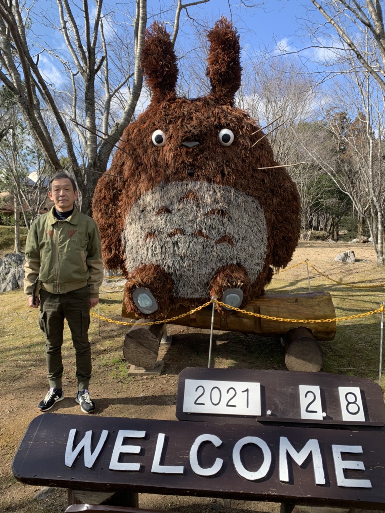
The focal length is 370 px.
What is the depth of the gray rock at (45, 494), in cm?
227.1
